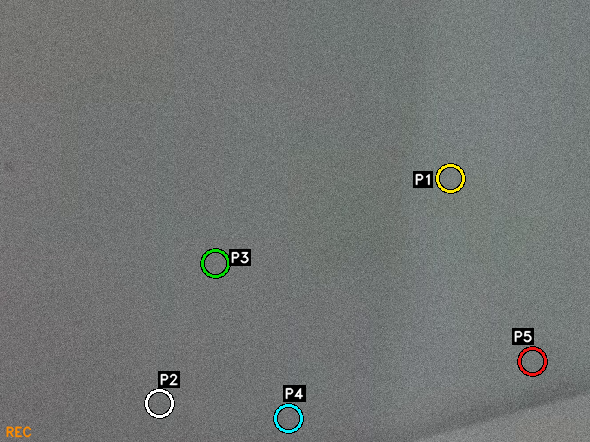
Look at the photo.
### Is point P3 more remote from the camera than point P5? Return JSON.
{"estimate": false}

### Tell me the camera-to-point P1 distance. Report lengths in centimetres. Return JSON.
{"estimate_cm": 58.8}

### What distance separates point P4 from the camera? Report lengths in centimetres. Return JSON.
{"estimate_cm": 54.9}

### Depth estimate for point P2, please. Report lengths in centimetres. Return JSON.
{"estimate_cm": 49.0}

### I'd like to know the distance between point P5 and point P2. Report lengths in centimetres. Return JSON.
{"estimate_cm": 28.5}

